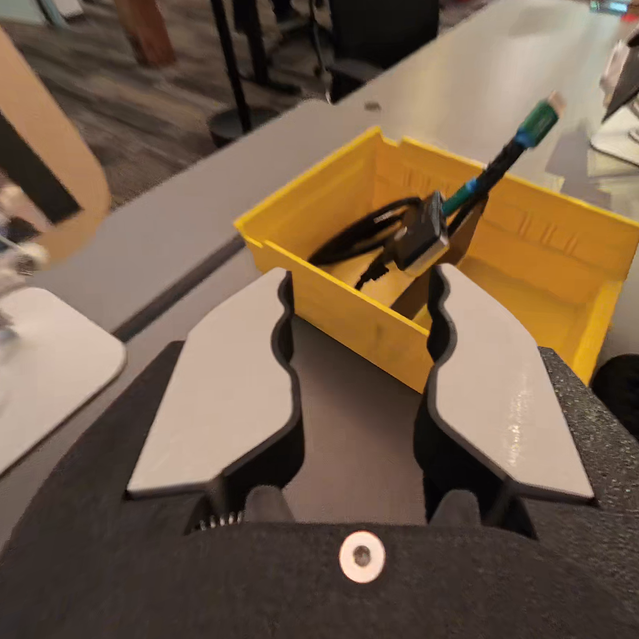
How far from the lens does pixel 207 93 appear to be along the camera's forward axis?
7.568 ft

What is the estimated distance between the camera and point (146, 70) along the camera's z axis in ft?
8.395

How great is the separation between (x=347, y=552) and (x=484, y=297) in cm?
7.8

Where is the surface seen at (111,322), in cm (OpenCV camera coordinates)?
(-19.5, -0.1, 39.3)

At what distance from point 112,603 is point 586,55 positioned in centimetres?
128.0

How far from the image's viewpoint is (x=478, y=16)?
1.036 meters

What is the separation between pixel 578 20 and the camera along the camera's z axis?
99.6cm

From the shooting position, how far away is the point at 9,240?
0.241 m

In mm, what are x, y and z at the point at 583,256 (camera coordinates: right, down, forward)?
(256, -62, 324)

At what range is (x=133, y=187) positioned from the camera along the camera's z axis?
5.771ft

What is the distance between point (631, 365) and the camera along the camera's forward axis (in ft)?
0.981

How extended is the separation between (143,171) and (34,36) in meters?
2.304

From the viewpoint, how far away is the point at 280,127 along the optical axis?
61.2 cm

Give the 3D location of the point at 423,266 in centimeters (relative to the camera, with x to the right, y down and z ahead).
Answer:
(7.8, -4.0, 26.1)

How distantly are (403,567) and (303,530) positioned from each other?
0.047ft

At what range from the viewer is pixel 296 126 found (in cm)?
61.1
